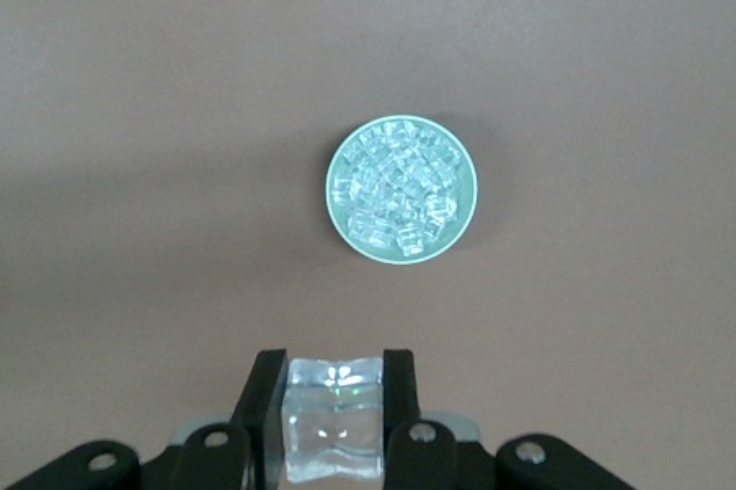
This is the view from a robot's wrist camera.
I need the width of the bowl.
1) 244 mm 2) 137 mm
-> 2
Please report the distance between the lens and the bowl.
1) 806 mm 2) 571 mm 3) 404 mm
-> 2
